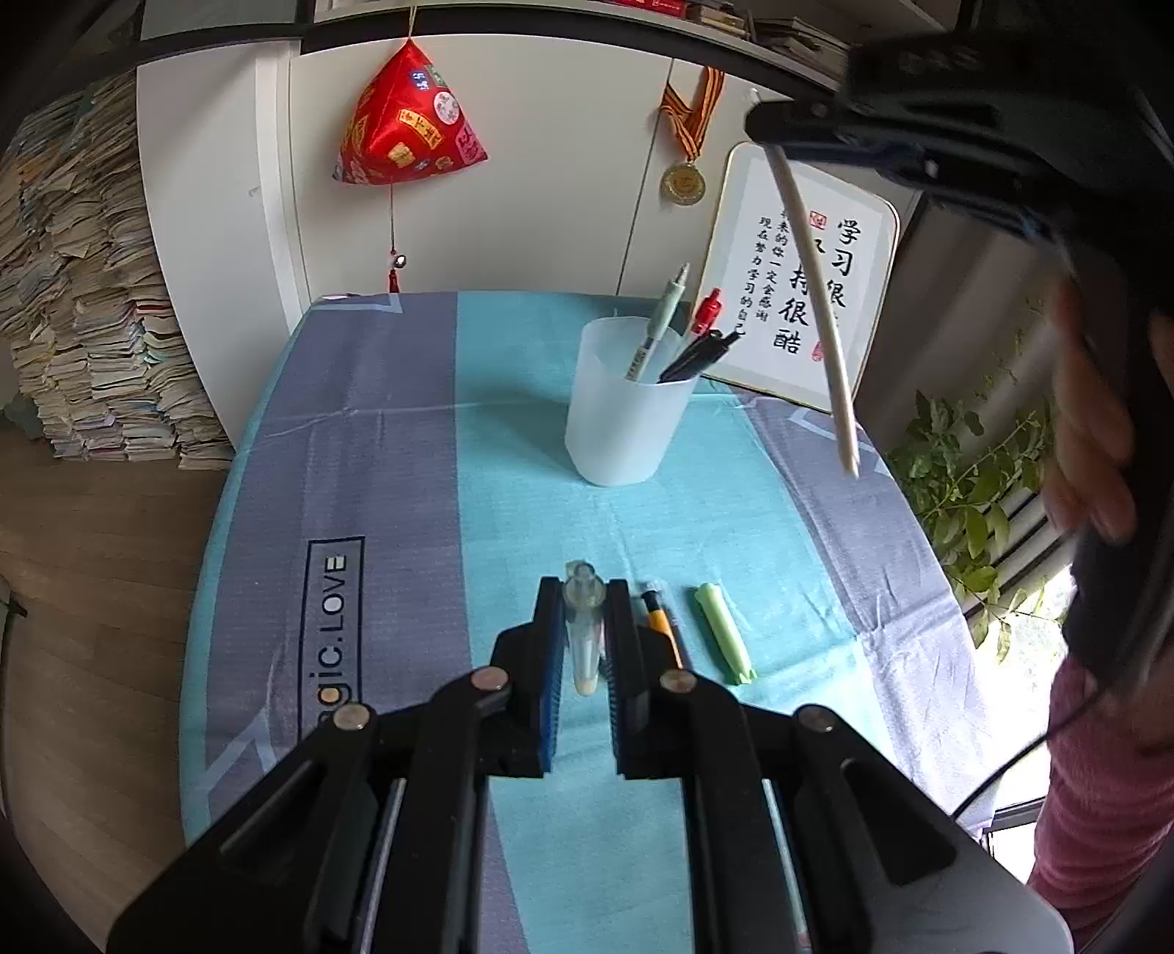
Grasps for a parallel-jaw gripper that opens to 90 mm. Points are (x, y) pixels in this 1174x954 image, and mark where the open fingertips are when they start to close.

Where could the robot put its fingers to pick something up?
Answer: [[699, 643], [744, 626]]

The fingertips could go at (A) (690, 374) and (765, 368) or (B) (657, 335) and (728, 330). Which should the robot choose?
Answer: B

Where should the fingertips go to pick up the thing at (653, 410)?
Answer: [[643, 298], [730, 376]]

